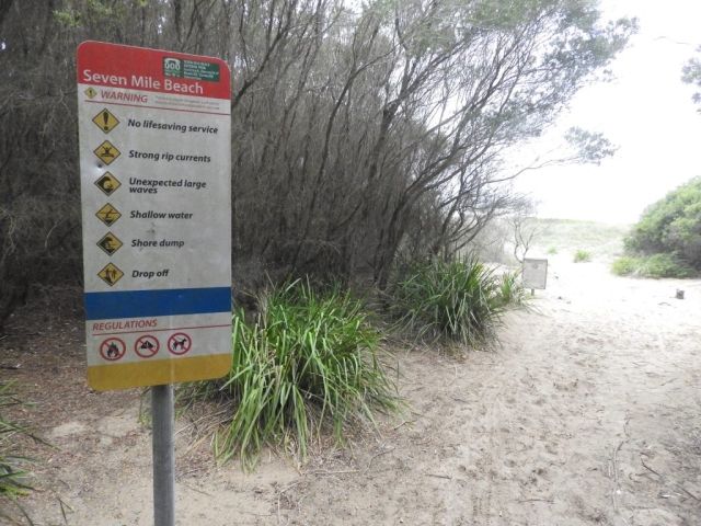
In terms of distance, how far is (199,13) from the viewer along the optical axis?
4781mm

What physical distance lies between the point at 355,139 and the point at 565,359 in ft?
14.3

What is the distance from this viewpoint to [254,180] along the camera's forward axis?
5719 millimetres

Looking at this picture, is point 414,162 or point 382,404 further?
point 414,162

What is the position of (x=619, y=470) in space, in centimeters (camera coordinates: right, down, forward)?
(211, 163, 363)

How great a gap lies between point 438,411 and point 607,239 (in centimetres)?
2168

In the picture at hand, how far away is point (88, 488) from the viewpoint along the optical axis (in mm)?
2959

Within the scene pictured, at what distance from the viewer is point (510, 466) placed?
370cm

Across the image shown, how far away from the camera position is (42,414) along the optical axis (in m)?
3.88

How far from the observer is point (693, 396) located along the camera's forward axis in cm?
515

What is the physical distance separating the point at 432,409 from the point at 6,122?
5167mm

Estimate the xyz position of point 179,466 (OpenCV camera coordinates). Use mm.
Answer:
(-1208, 1432, 3262)

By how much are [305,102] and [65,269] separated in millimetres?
3640

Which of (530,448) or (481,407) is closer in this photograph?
(530,448)

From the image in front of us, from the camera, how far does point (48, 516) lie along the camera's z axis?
2.65 metres

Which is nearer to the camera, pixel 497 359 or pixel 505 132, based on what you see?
pixel 497 359

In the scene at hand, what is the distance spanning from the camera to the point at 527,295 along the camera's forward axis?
9875 mm

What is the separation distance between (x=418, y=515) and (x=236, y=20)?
5.28 m

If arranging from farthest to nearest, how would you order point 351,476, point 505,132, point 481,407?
point 505,132 → point 481,407 → point 351,476

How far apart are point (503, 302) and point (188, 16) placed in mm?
6873

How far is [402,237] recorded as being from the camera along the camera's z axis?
8180 millimetres

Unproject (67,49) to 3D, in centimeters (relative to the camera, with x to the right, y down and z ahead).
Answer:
(-285, -214, 465)

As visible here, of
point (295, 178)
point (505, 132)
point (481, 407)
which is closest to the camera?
point (481, 407)
